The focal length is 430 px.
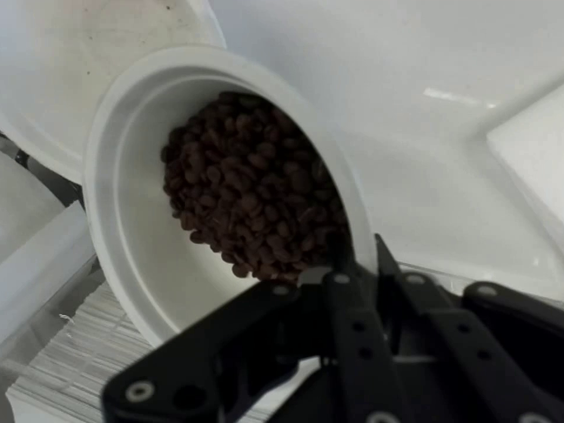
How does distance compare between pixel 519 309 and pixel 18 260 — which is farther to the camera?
pixel 18 260

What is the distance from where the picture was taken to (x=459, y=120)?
228 mm

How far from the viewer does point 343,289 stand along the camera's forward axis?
12.2 cm

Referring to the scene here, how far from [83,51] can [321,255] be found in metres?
0.207

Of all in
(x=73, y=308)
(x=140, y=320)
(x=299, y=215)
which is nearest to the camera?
(x=299, y=215)

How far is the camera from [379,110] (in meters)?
0.239

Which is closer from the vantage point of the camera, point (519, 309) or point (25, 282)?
point (519, 309)

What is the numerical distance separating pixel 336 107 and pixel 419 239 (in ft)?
0.337

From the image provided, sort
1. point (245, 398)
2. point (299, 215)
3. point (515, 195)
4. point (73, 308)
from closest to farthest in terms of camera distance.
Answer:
1. point (245, 398)
2. point (299, 215)
3. point (515, 195)
4. point (73, 308)

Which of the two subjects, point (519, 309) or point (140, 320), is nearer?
point (519, 309)

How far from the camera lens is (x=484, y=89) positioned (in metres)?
0.214

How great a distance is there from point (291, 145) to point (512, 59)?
11.8cm

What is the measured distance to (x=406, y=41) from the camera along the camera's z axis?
0.214m

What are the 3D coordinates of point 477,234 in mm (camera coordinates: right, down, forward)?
(119, 14, 266)

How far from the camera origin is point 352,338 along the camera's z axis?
9.4cm

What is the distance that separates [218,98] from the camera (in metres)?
0.181

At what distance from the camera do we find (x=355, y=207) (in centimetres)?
13.8

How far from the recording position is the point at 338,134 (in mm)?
255

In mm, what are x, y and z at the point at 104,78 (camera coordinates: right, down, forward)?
(-114, -85, 274)

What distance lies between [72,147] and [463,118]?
0.751 feet

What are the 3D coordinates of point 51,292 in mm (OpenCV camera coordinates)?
(-160, 57, 297)

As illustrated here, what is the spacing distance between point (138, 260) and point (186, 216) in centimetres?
3.5

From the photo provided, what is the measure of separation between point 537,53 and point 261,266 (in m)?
0.158
